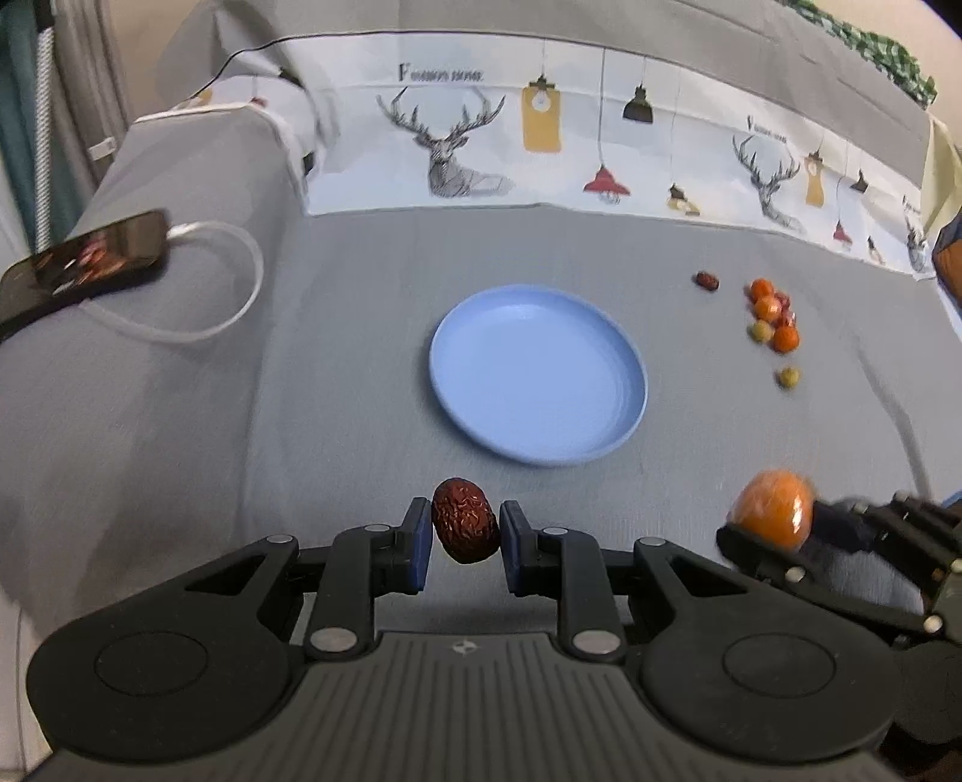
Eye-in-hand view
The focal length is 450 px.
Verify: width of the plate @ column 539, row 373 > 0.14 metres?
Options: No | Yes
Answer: Yes
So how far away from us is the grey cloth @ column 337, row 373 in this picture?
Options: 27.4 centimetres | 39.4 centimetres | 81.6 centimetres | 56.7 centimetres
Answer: 39.4 centimetres
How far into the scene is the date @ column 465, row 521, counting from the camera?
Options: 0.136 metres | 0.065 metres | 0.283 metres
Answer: 0.136 metres
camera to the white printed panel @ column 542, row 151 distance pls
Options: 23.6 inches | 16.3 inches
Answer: 23.6 inches
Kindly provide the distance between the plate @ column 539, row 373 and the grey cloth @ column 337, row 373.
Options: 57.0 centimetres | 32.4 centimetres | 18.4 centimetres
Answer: 18.4 centimetres
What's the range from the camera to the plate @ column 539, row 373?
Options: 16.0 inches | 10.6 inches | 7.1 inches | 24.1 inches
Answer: 16.0 inches
